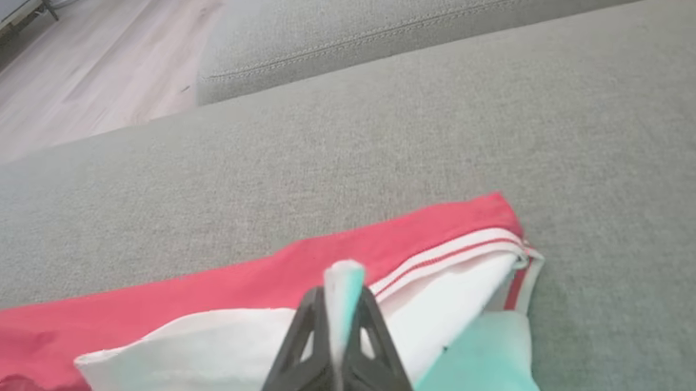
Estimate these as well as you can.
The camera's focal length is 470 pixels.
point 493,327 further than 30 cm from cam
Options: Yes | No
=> No
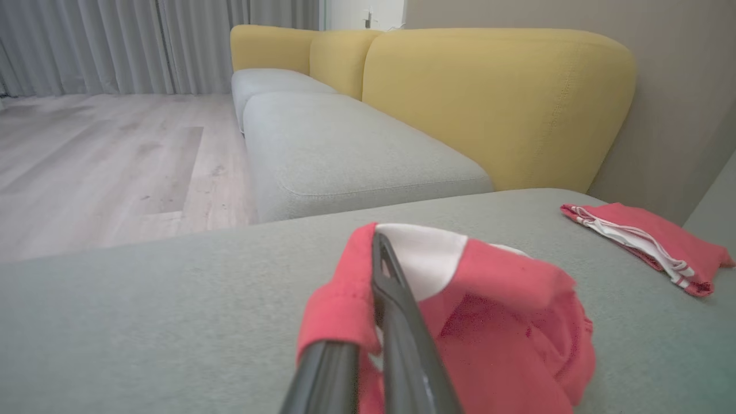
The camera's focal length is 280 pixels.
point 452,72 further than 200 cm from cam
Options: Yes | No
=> No
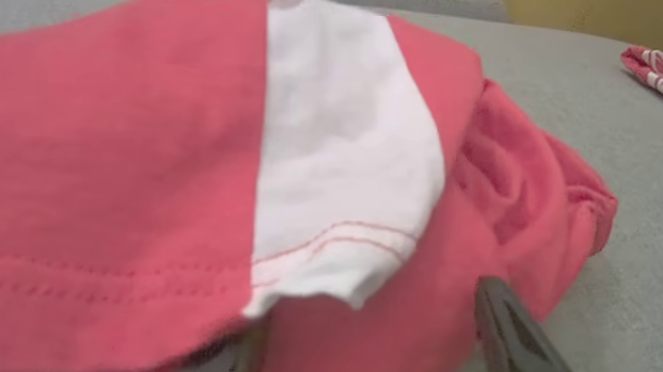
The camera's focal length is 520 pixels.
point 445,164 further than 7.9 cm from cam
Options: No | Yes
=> Yes
